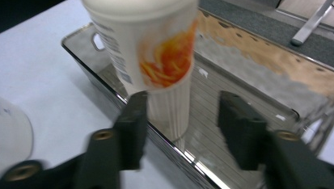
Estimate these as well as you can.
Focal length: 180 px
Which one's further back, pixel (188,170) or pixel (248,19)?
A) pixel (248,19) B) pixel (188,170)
A)
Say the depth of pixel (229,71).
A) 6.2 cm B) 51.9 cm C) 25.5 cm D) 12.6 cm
C)
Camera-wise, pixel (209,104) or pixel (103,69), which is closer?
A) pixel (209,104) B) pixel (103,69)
A)
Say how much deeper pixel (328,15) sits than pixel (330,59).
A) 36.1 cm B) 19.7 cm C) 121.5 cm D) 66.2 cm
B)
